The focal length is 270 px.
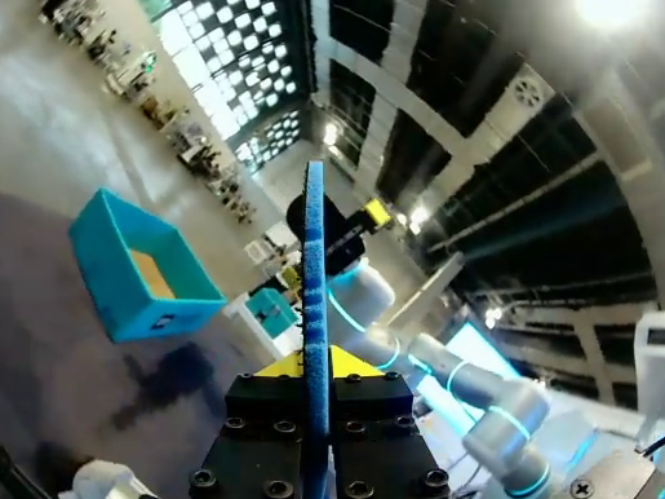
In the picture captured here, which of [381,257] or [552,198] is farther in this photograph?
[381,257]

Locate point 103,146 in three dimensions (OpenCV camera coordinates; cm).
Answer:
(-317.4, -142.2, 260.9)

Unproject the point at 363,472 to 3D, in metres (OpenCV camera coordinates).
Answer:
(0.009, 0.056, 0.052)

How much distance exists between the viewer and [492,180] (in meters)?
5.16

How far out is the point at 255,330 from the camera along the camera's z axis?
1487mm

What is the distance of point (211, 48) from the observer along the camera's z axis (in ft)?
18.16

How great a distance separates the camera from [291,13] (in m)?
5.56

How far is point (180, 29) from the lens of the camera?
451.0 centimetres

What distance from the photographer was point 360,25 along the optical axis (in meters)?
4.89

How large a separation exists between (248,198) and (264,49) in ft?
15.80

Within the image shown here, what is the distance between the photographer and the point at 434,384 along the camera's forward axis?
177.9 centimetres

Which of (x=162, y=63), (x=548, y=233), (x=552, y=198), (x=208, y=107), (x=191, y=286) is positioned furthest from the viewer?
(x=208, y=107)

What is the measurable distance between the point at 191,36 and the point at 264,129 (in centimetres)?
408.6

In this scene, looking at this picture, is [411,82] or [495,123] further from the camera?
[411,82]

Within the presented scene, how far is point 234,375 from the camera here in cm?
72.2

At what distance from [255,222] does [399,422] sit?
843.7cm

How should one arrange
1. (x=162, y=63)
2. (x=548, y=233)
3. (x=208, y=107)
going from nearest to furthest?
(x=548, y=233)
(x=162, y=63)
(x=208, y=107)

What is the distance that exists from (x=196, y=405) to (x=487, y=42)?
589.0cm

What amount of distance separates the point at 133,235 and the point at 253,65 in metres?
8.52

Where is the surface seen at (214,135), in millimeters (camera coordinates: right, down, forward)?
(-3527, -3452, 7198)

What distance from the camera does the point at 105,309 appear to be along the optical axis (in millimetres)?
371

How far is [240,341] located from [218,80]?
8235 mm
